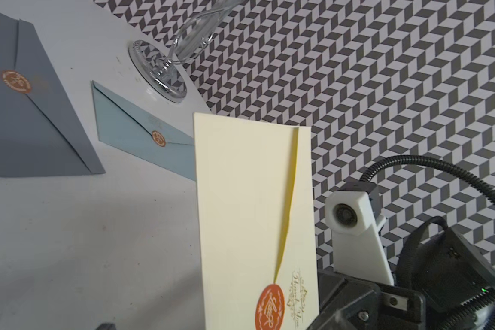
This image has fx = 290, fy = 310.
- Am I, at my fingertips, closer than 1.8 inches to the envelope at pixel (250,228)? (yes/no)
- No
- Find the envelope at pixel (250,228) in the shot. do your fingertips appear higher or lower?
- Lower
